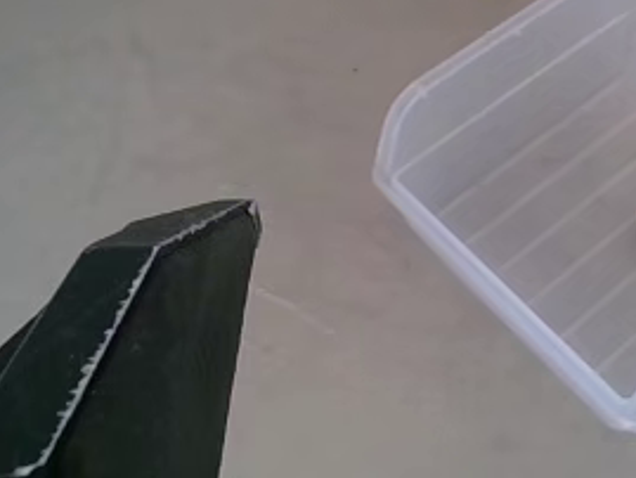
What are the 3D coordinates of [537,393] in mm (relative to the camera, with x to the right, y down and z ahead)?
(60, 42, 253)

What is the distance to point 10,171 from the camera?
1.059 ft

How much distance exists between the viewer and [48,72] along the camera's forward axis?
34.3 cm

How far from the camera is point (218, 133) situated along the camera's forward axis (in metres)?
0.317

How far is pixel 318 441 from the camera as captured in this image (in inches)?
10.11

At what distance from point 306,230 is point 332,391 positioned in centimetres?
5.4

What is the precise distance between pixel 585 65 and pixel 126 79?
0.159 m

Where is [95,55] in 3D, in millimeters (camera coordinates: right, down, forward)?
(-78, -66, 344)

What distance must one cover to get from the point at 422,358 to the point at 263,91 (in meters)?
0.113

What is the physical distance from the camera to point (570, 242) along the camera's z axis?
27.0 cm

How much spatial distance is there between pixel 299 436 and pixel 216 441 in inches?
6.65

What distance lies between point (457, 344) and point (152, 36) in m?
0.164

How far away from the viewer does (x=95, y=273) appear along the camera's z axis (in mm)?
79

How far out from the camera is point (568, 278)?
0.263 metres

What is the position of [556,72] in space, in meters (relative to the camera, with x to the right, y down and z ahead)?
(0.074, -0.052, 0.282)

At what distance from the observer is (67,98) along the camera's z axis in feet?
1.102

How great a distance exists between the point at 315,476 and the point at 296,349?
37 mm

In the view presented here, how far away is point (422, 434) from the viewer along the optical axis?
0.253 m
